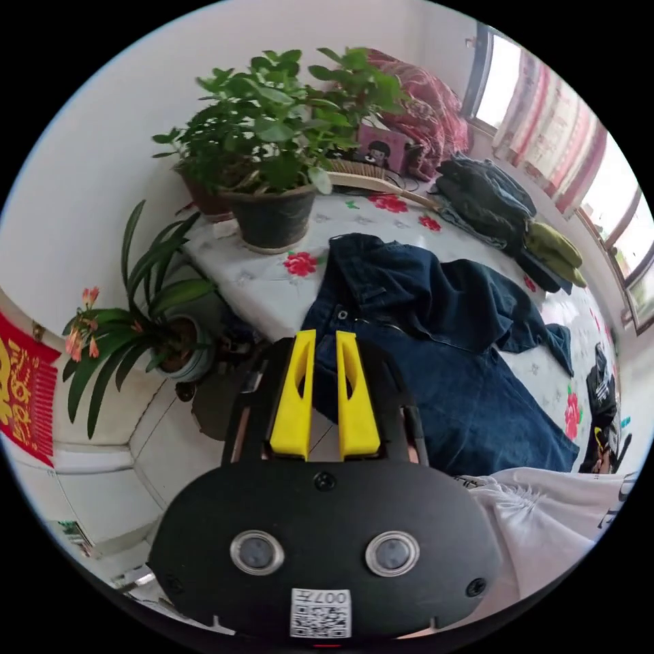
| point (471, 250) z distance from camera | 0.514 metres |
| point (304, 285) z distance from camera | 0.411 metres |
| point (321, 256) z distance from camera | 0.454 metres |
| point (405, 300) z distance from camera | 0.335 metres |
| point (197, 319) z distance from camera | 0.705 metres |
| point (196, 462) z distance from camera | 0.822 metres |
